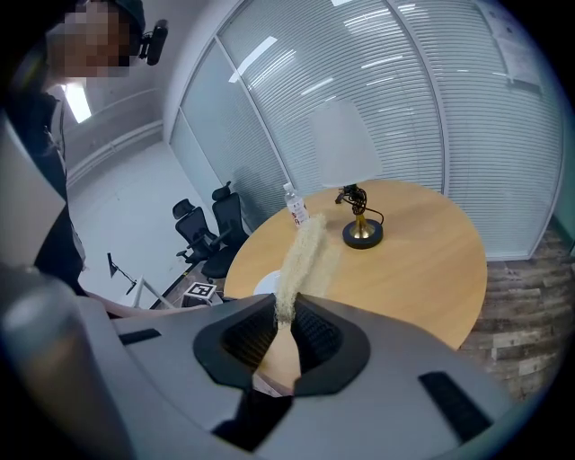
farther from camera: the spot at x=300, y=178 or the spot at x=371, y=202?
the spot at x=300, y=178

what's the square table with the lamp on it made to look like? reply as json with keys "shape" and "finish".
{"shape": "round, not square", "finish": "light wood"}

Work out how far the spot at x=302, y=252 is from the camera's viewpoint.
113 mm

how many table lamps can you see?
there's one table lamp.

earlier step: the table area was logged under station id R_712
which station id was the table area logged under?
it was logged under station id R_712.

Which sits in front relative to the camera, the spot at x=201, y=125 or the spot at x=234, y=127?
the spot at x=234, y=127

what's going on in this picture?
a gripper is holding a fluffy cream-coloured thing over a round wooden table with a lamp and a bottle on it, in an office-like room with glass walls and blinds.

